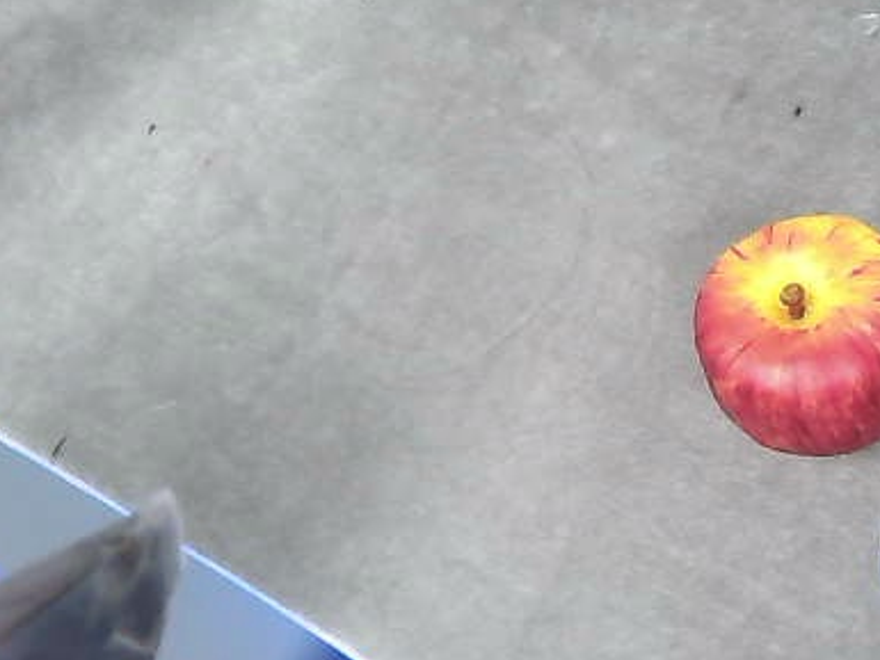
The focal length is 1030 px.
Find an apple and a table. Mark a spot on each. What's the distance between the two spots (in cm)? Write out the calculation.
Apple: pixel (812, 332), depth ≈ 29.8 cm
Table: pixel (364, 245), depth ≈ 43.4 cm
Offset across the image ≈ 15.7 cm
Depth offset = 43.4 − 29.8 = 13.6 cm
Straight-line distance = √(offset across the image² + depth offset²) = √(15.7² + 13.6²) = 20.8 cm
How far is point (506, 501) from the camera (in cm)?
37.2
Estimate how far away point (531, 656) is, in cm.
34.7
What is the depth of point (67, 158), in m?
0.507
